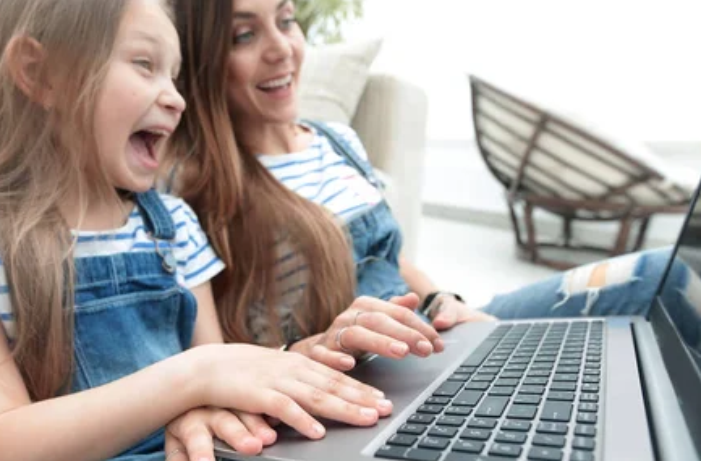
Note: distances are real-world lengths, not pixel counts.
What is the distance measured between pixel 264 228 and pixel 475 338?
303 millimetres

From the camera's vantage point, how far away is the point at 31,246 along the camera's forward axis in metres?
0.50

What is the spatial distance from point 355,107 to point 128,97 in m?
0.95

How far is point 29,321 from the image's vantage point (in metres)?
0.49

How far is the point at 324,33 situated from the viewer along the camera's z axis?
7.96 feet

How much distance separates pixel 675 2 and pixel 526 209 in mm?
1029

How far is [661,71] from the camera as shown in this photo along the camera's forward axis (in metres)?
2.60

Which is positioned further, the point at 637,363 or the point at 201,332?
the point at 201,332

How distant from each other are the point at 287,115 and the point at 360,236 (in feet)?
0.67

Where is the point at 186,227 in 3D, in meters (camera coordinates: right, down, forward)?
(-0.19, 0.00, 0.71)

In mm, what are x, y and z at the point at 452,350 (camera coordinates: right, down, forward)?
(103, 121, 609)

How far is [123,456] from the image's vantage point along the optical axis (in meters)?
0.50

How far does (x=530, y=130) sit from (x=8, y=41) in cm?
186

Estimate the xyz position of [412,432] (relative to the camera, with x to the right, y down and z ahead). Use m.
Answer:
(0.04, 0.12, 0.37)

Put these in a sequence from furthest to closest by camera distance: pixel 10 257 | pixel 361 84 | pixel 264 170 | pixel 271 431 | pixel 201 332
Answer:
pixel 361 84 → pixel 264 170 → pixel 201 332 → pixel 10 257 → pixel 271 431

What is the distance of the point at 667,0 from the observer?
252 centimetres

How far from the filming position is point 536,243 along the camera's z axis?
2.52m

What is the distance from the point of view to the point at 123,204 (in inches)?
25.5

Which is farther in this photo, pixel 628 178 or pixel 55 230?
pixel 628 178

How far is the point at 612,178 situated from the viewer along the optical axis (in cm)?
207

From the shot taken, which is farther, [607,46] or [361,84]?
[607,46]

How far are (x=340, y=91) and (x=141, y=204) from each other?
0.84 metres

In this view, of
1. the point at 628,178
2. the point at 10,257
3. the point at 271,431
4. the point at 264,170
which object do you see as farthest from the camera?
the point at 628,178
